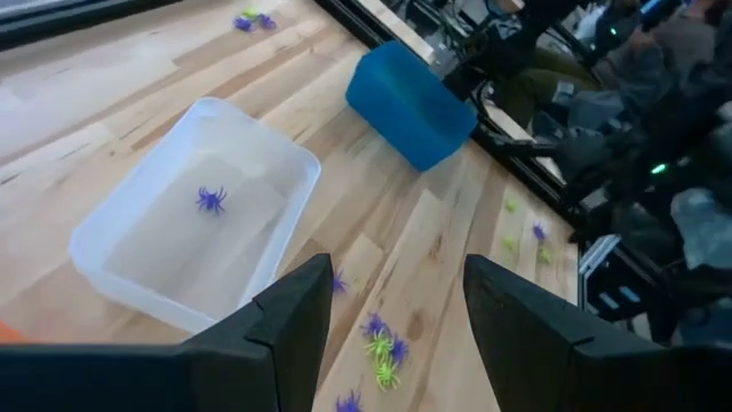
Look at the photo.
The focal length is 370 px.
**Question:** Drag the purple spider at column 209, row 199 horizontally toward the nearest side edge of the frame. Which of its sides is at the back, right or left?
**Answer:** right

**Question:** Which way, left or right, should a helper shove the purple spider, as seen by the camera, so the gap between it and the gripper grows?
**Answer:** left

